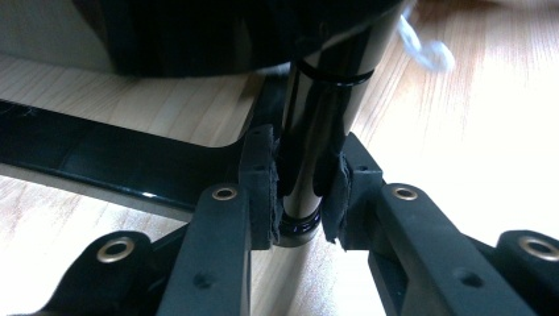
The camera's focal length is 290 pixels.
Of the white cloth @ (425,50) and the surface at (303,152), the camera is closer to the surface at (303,152).
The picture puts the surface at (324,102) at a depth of 6.3 centimetres.
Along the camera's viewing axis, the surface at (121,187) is 10.3 centimetres out.
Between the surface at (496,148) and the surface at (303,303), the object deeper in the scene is the surface at (496,148).
